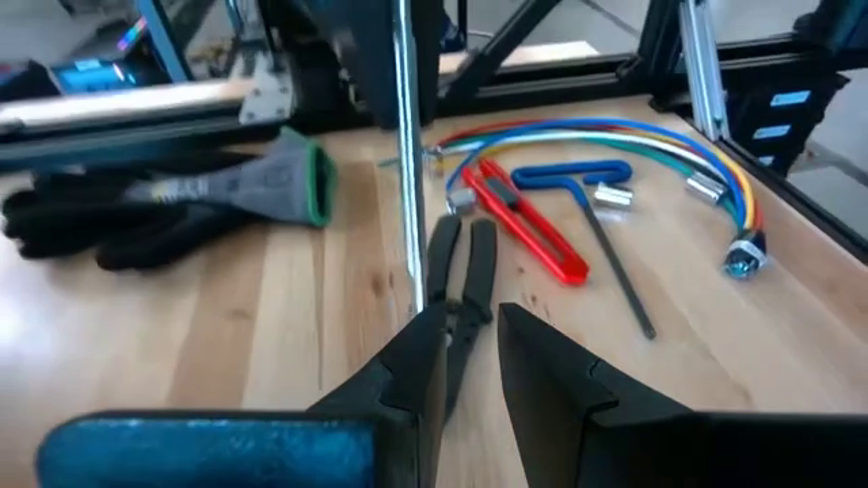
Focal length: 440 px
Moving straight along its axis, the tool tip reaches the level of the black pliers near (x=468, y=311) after 0.143 m.
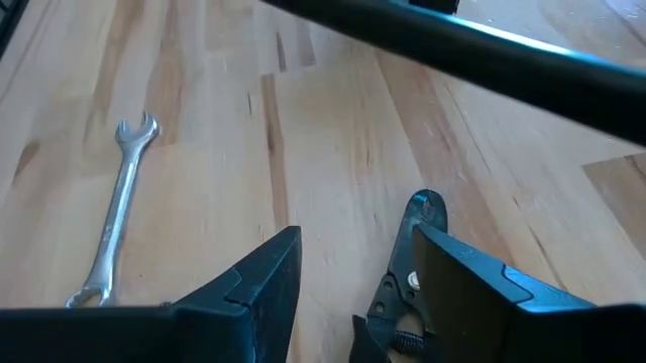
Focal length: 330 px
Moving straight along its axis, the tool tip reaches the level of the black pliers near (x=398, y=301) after 0.027 m.
